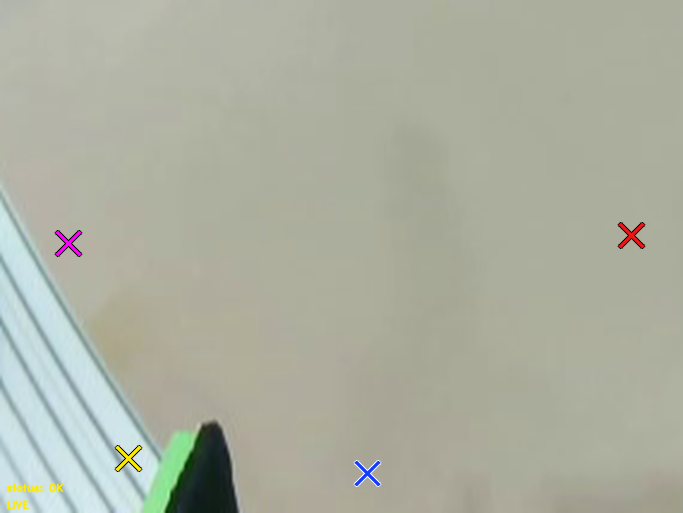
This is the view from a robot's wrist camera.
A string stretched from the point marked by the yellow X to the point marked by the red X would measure 16.5 inches.
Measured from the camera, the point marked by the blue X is 18.5 inches away.
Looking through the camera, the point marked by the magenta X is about 22.2 inches away.
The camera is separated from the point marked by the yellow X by 26.0 inches.
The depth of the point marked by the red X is 18.4 inches.
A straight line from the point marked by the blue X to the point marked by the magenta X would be 9.9 inches long.
